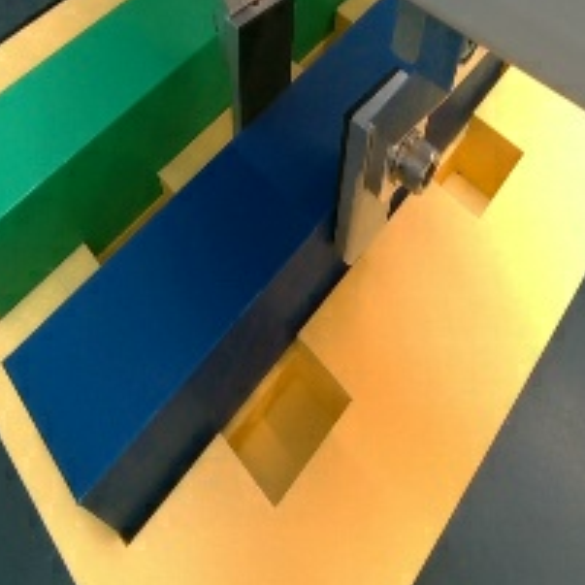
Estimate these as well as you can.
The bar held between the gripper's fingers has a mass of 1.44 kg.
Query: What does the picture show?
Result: A metal gripper is around a long blue block set in a yellowish holder with square notches, next to a green block.
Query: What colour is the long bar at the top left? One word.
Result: Green
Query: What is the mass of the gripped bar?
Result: 1.44 kg
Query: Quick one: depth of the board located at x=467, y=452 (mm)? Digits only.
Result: 132
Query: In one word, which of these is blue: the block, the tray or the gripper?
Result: Block
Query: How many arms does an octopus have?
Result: Eight arms
